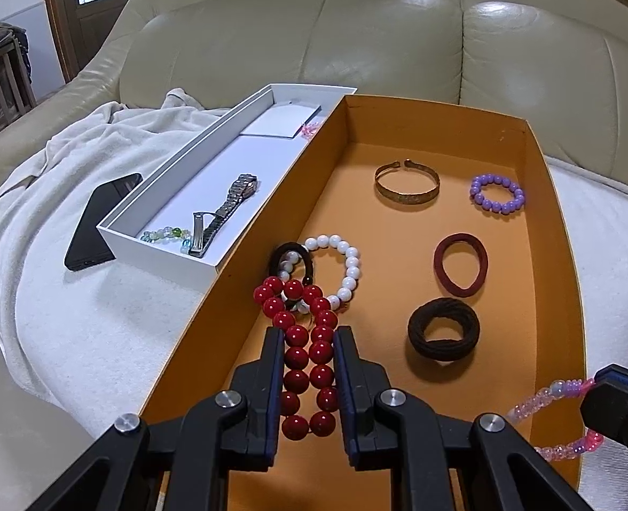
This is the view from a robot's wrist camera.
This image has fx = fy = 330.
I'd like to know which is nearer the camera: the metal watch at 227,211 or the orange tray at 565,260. The closer one is the orange tray.
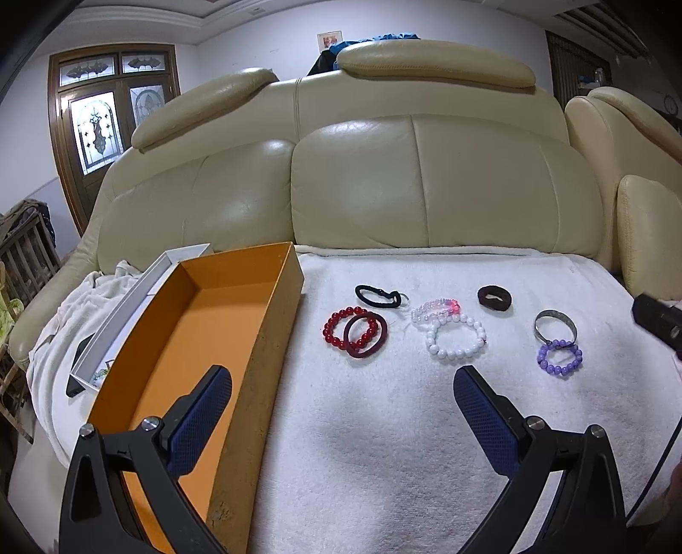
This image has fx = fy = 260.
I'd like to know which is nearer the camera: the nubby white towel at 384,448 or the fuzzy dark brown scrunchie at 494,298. The closer one is the nubby white towel.
